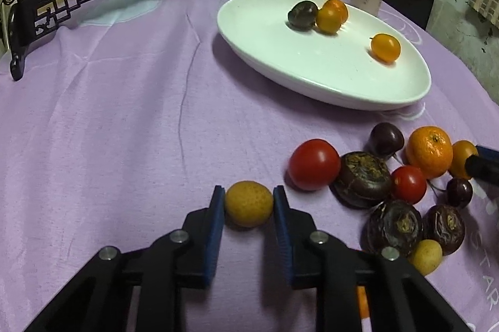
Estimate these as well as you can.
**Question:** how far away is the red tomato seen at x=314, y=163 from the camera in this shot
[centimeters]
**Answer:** I'd estimate 12.9 centimeters.

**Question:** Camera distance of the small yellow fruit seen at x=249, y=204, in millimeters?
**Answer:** 110 millimeters, roughly.

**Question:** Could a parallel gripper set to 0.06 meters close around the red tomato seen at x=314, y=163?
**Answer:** Yep

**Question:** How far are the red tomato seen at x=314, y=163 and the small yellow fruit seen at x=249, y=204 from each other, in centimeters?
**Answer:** The distance is about 4.5 centimeters.

